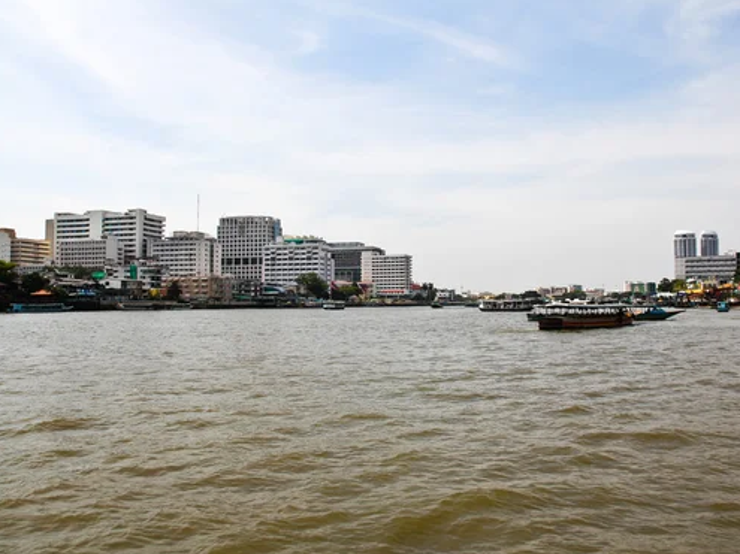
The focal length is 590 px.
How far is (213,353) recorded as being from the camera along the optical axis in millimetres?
29311

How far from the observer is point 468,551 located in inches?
234

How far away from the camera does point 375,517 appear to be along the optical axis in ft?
22.5

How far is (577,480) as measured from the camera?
815 centimetres

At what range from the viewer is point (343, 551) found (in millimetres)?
5925

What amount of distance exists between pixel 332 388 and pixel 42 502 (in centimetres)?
981

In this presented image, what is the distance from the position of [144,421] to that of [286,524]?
696cm

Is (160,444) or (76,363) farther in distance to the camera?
(76,363)

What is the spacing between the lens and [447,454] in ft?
31.4

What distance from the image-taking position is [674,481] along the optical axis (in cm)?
805

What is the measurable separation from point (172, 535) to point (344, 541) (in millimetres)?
1866

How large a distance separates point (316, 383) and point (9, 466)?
32.0ft

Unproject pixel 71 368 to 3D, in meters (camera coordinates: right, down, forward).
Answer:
(-11.33, 3.47, 23.00)

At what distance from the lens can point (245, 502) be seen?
7.45m

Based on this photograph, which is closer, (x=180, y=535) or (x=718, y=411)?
(x=180, y=535)

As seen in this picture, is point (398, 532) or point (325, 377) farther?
point (325, 377)

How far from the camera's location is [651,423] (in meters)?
11.8

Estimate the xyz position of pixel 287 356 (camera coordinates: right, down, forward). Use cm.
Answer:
(-378, 367, 2758)

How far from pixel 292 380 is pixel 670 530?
552 inches

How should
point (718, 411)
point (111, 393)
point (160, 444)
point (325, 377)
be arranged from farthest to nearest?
point (325, 377)
point (111, 393)
point (718, 411)
point (160, 444)

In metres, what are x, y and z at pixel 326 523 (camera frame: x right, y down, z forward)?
(-0.48, 2.77, 6.70)

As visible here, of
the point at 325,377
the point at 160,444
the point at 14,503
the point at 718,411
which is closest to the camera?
the point at 14,503

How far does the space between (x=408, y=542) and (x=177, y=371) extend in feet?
57.1
